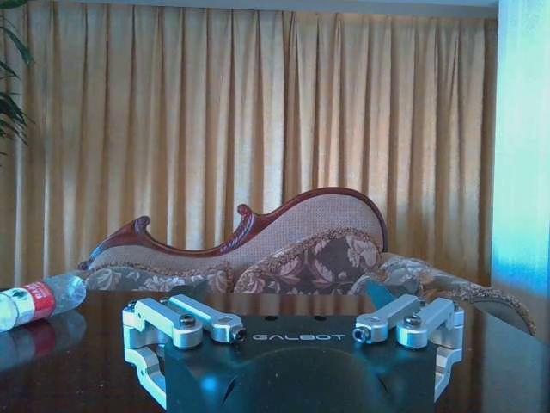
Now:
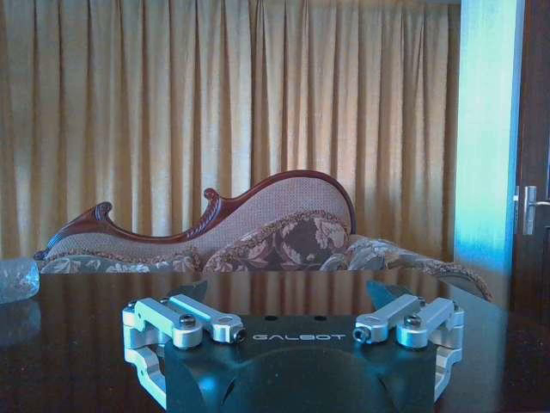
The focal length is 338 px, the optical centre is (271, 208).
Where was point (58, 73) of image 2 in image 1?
[103, 94]
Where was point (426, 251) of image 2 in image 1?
[462, 273]
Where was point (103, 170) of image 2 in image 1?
[142, 185]
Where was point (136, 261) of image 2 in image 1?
[172, 274]
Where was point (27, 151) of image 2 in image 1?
[74, 167]
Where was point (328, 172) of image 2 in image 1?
[360, 189]
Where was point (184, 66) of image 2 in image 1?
[220, 86]
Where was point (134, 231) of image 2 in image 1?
[169, 243]
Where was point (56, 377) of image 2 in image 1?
[130, 392]
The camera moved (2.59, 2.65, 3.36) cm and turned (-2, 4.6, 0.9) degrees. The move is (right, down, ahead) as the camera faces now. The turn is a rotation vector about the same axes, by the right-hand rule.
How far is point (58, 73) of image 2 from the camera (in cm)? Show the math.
Match in image 1: (103, 94)
Lens distortion: small
With the camera's turn undone = (103, 94) rotated by (2, -4.6, -0.9) degrees = (63, 78)
Shift in x = 63 − 58 = 5 px, too small to triangulate
Depth ≈ 219.8 cm
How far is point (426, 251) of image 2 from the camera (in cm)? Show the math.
Match in image 1: (462, 273)
Lens distortion: small
With the camera's turn undone = (462, 273) rotated by (2, -4.6, -0.9) degrees = (428, 256)
Shift in y = 256 − 251 = 5 px, too small to triangulate
Depth ≈ 253.9 cm
